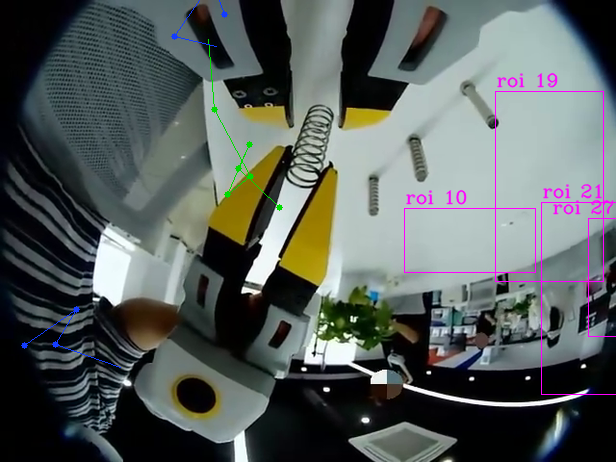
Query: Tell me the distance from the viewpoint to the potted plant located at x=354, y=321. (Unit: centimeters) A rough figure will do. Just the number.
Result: 74
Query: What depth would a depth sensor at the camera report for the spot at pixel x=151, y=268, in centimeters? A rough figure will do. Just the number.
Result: 348
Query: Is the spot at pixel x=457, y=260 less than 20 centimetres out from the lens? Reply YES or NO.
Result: NO
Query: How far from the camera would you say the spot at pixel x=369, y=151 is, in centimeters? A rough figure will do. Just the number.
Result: 23
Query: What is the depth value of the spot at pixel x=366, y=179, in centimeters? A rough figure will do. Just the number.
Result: 28
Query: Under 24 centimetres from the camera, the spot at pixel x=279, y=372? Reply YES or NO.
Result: YES
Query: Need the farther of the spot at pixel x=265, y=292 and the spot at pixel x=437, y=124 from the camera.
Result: spot at pixel x=437, y=124
